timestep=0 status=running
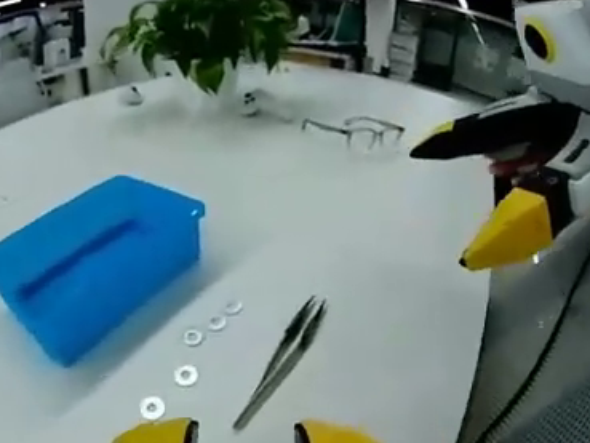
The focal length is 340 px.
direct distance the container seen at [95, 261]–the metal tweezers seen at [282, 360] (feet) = 0.6
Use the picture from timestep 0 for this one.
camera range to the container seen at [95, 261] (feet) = 0.9
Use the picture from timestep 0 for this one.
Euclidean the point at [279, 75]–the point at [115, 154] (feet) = 2.9
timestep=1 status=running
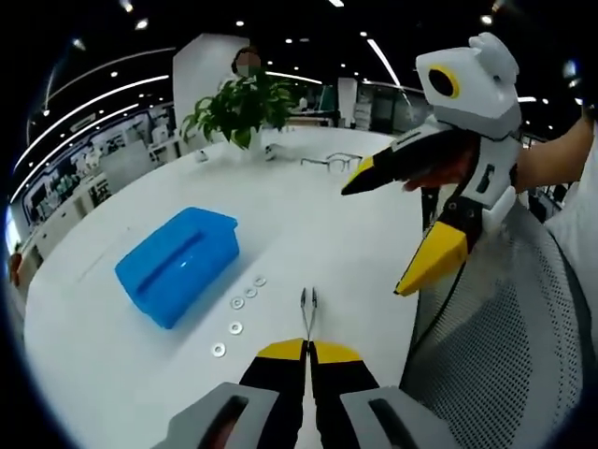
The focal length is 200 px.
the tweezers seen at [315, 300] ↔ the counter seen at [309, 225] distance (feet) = 0.5
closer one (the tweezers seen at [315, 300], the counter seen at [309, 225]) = tweezers
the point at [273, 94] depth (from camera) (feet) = 1.6
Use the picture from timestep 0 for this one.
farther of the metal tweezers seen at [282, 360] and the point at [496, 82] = point at [496, 82]
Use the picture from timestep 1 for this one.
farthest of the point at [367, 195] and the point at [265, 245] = point at [367, 195]
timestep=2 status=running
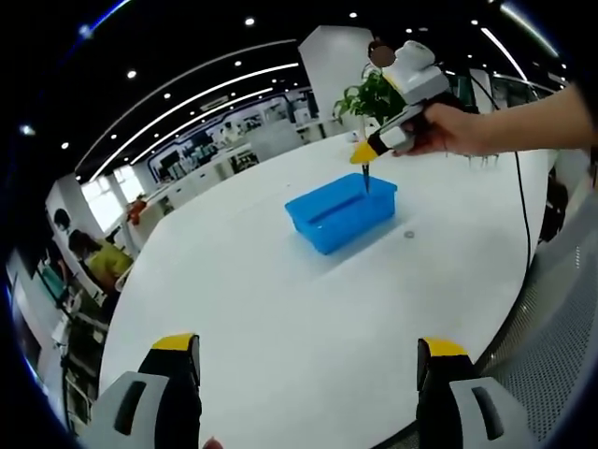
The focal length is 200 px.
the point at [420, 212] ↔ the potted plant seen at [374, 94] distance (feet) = 1.7
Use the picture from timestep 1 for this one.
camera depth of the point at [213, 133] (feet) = 1.8
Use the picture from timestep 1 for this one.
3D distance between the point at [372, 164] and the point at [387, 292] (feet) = 0.5
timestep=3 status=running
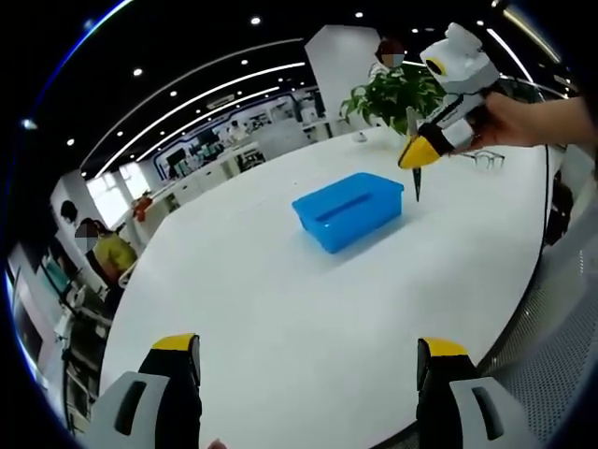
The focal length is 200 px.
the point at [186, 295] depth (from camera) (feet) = 1.0
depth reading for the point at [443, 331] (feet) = 0.5
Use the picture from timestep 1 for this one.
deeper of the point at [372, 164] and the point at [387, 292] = point at [387, 292]
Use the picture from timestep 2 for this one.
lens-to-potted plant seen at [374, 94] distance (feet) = 1.7
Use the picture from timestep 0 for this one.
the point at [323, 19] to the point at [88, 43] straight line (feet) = 11.8
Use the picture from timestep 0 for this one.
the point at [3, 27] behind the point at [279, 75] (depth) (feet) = 4.9
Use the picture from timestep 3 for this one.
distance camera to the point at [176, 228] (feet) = 2.2
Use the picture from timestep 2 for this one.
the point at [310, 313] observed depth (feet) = 0.7
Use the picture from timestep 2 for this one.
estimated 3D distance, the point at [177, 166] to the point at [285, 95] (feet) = 11.3
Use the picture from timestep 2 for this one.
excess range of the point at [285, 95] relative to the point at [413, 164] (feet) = 12.0
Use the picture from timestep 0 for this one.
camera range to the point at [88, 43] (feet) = 8.5
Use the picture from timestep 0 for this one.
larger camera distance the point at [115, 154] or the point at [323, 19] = point at [323, 19]
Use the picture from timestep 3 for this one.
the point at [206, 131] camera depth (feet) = 13.2
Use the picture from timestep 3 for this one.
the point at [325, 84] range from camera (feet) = 8.7
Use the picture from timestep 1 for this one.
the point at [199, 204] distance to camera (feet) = 1.3
